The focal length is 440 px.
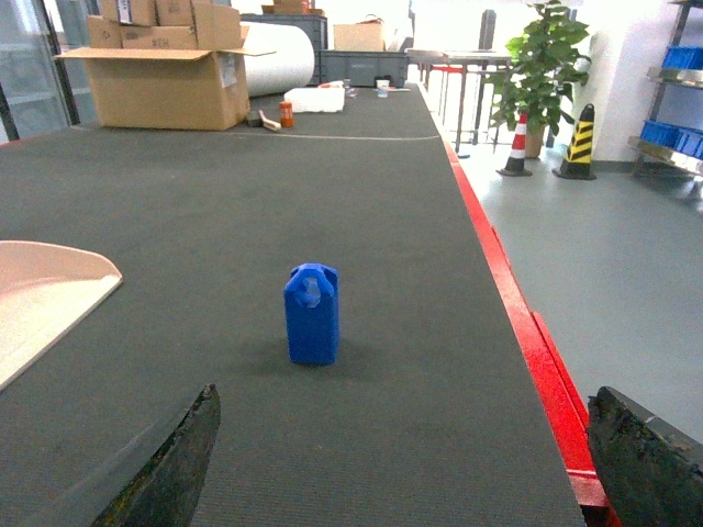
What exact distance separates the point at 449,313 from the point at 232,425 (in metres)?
0.27

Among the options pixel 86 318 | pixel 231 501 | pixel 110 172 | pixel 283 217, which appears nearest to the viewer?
pixel 231 501

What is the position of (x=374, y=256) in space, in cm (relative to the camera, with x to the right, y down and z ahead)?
(1.6, -2.5, 65.6)

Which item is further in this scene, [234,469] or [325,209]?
[325,209]

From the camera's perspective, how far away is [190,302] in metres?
0.53

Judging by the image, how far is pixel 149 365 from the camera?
42.4cm

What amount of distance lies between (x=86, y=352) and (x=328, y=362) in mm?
250

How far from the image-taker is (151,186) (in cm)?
90.9

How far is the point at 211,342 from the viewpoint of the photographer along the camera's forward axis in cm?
45.8

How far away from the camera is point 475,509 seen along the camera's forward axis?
0.916ft

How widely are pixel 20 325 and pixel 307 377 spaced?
350 mm

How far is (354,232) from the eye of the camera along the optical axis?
738 millimetres

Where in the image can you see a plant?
[537,65]

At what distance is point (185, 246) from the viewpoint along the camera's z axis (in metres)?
0.68

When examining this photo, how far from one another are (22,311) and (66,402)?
210 mm

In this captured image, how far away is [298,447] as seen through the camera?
1.104 ft

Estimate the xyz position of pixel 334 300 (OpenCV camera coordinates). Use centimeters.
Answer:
(-2.3, 2.2, 35.2)

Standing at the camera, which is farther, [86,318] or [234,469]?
[86,318]
